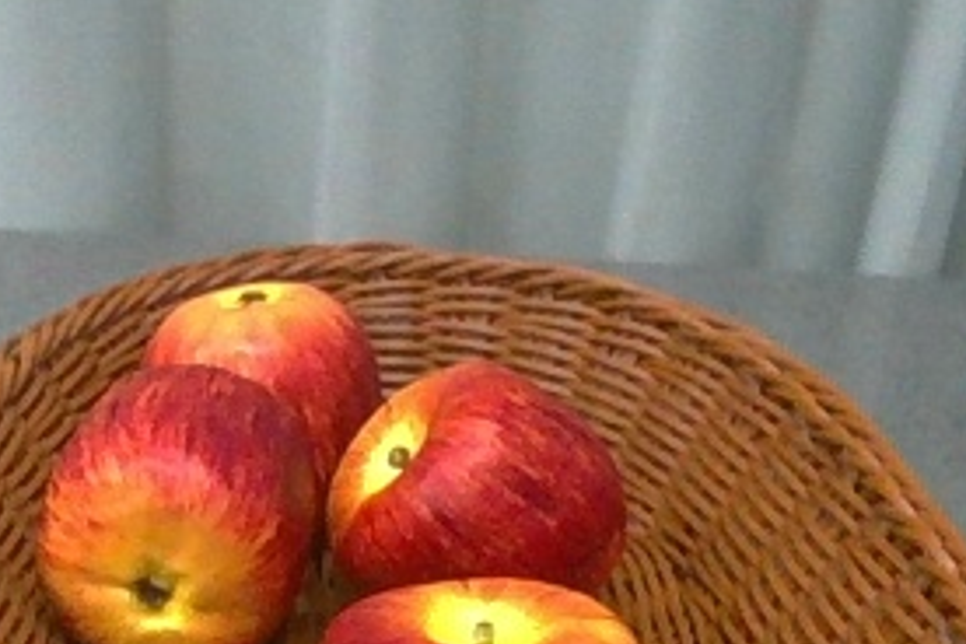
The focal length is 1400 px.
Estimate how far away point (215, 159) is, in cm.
68.9
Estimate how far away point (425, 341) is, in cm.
45.0
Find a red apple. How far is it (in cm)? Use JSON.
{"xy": [477, 474], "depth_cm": 31.3}
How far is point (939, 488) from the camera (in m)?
0.470
